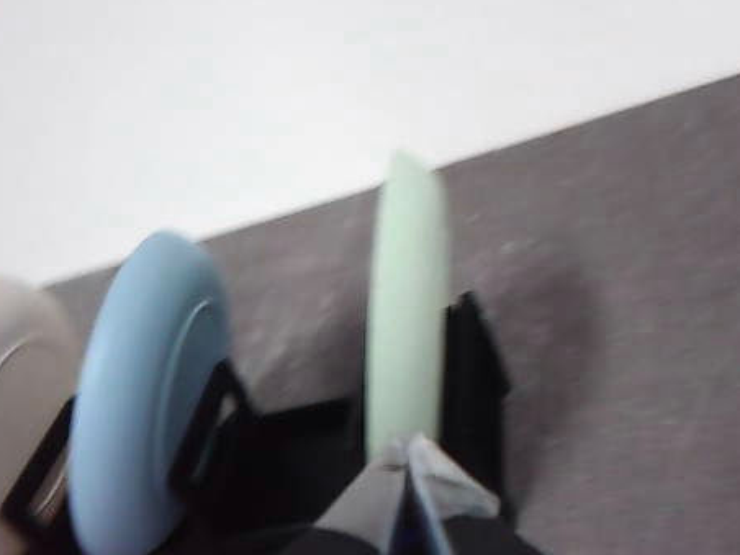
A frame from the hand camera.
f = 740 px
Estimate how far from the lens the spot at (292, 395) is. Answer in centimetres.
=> About 56.1 centimetres from the camera.
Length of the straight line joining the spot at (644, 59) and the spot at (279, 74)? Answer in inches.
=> Best guess: 13.8 inches.
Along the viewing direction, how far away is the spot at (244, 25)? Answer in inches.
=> Maybe 28.8 inches.
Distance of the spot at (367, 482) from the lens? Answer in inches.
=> It's about 4.3 inches away.
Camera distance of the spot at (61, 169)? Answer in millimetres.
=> 856 millimetres, roughly.
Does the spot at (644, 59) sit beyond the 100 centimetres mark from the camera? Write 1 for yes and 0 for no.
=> 0
